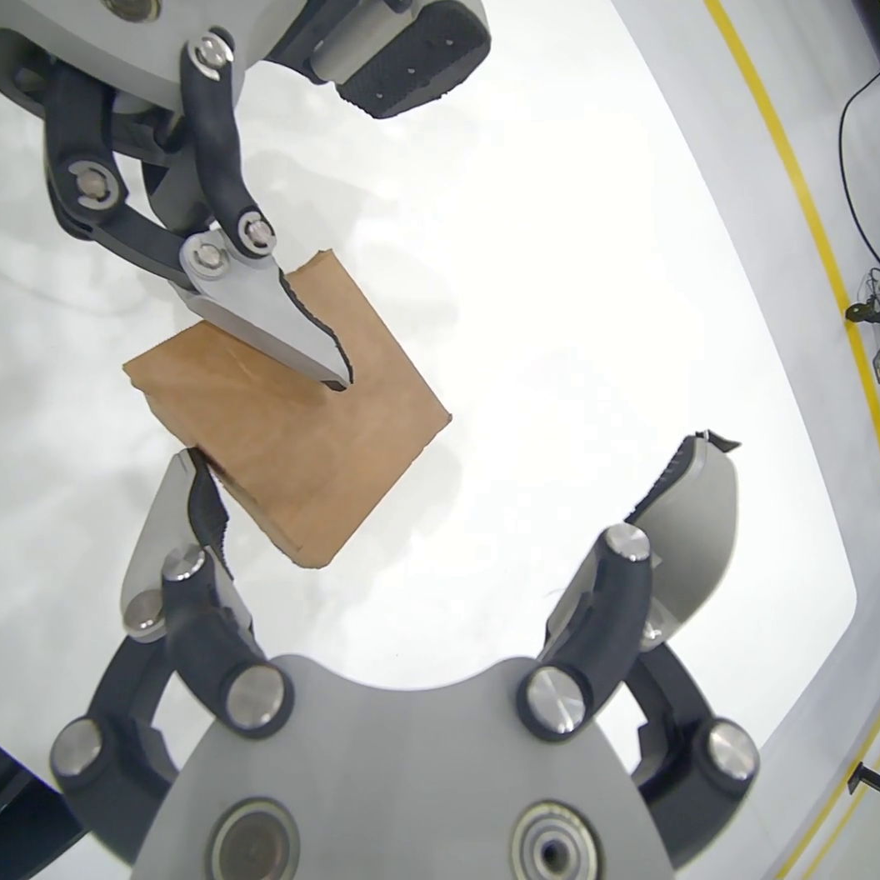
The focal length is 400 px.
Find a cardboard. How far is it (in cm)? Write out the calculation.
Position in the image: (309, 457)
Edges: (216, 471), (396, 342)
Apparent span = sqrt((396 - 216)^2 + (471 - 342)^2) = 221 px
Actual span ≈ 7.6 cm
Depth = focal length * actual span / apparent span = 400 * 7.6 / 221 = 13.8 cm
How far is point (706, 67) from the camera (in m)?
1.142
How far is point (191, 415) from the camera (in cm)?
11.3
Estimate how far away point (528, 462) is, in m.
0.275
